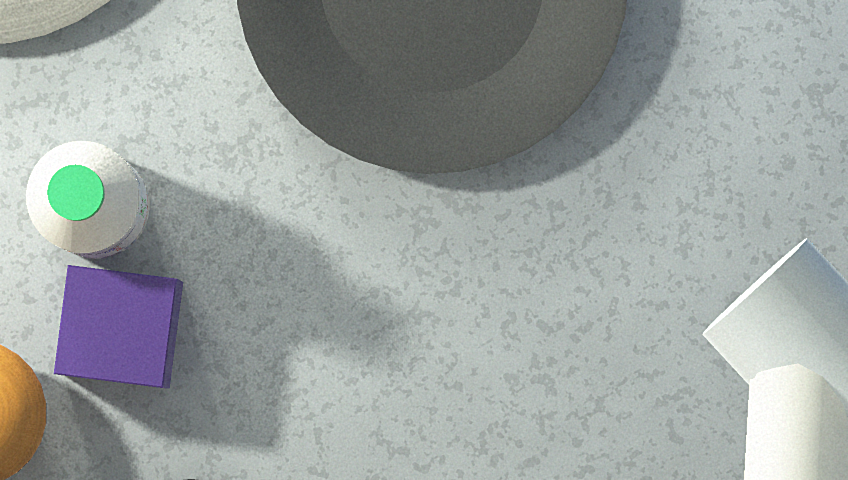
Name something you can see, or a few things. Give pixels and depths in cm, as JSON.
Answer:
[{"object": "block", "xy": [118, 326], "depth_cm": 219.7}]

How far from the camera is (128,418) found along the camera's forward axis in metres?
2.256

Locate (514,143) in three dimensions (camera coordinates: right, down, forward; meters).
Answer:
(0.051, -0.055, 2.241)

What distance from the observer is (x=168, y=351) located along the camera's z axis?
2.204 metres

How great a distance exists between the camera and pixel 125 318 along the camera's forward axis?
2.197m

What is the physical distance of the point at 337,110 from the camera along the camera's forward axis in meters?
2.248

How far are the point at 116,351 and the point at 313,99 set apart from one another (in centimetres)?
18.5

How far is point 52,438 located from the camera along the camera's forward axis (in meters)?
2.256

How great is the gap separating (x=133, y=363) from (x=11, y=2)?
224 mm

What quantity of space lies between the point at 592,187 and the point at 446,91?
3.94 inches

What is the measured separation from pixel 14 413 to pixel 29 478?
0.079 metres

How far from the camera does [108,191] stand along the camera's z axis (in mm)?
2139

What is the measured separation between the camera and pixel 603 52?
7.358ft

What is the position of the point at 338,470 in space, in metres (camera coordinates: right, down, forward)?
(-0.049, 0.132, 2.255)

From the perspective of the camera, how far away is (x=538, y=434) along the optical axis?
225.6cm
